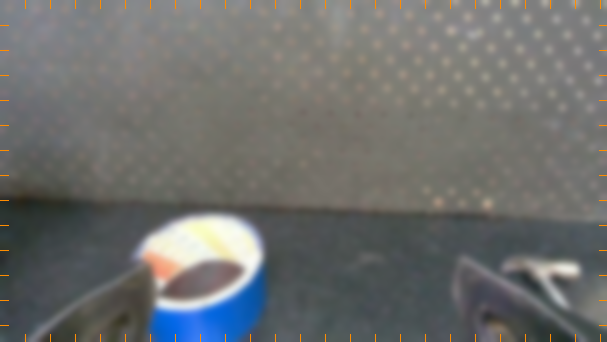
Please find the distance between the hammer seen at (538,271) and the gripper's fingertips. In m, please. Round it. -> 0.26 m
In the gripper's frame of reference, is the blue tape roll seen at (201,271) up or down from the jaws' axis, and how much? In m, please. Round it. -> down 0.14 m
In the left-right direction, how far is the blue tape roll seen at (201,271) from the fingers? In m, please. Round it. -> left 0.09 m
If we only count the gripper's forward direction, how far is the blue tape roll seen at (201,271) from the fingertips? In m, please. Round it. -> 0.13 m
